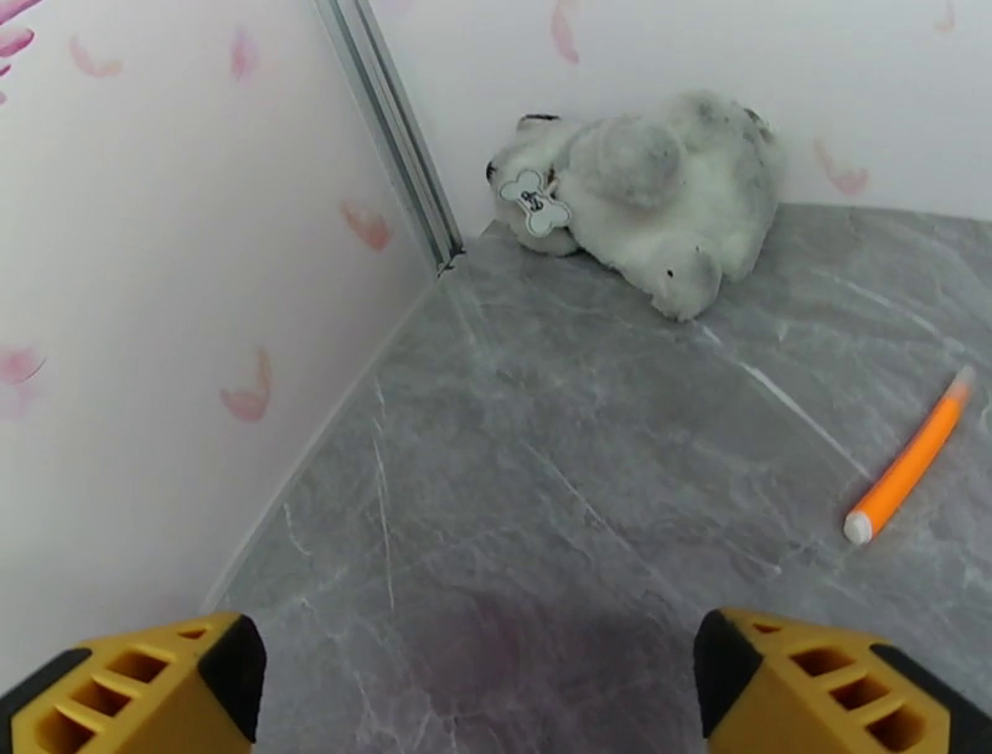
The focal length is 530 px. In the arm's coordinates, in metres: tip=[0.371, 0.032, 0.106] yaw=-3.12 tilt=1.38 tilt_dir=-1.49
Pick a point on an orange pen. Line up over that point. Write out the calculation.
Orange pen: at (897, 483)
Spot straight below the gripper: (572, 738)
Error right in the picture ≈ 0.155 m
Error up in the picture ≈ 0.059 m
Picture right, in the arm's axes = (cos(yaw), sin(yaw)) = (cos(-3.12), sin(-3.12)) = (-1.000, -0.022)
Picture up, in the arm's axes = (-sin(yaw), cos(yaw)) = (0.022, -1.000)
Move = error right * picture right + error up * picture up = 0.155 * (-1.000, -0.022) + 0.059 * (0.022, -1.000) = (-0.154, -0.062) m
Goal = tip + move = (0.371, 0.032) + (-0.154, -0.062) = (0.217, -0.030) m
Distance to move = sqrt((-0.154)^2 + (-0.062)^2) = 0.166 m
Lined up already (within 0.02 m)? 0.166 >= 0.02, so no
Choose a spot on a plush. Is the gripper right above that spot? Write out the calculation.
Plush: at (666, 192)
Spot straight below the gripper: (572, 738)
Error right in the picture ≈ 0.100 m
Error up in the picture ≈ 0.223 m
Picture right, in the arm's axes = (cos(yaw), sin(yaw)) = (cos(-3.12), sin(-3.12)) = (-1.000, -0.022)
Picture up, in the arm's axes = (-sin(yaw), cos(yaw)) = (0.022, -1.000)
Move = error right * picture right + error up * picture up = 0.100 * (-1.000, -0.022) + 0.223 * (0.022, -1.000) = (-0.095, -0.225) m
Goal = tip + move = (0.371, 0.032) + (-0.095, -0.225) = (0.276, -0.193) m
Distance to move = sqrt((-0.095)^2 + (-0.225)^2) = 0.244 m
Lined up (within 0.02 m)? 0.244 >= 0.02, so no
